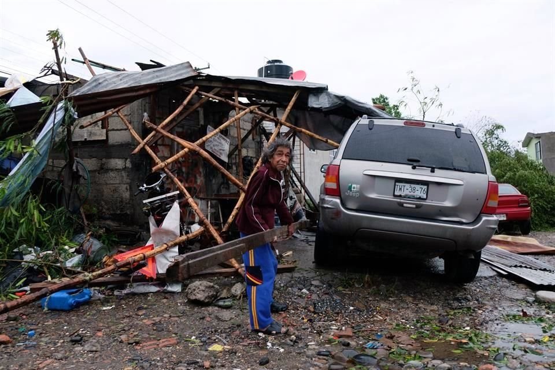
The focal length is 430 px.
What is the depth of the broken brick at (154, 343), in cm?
345.7
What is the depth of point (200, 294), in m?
4.406
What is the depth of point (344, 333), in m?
3.670
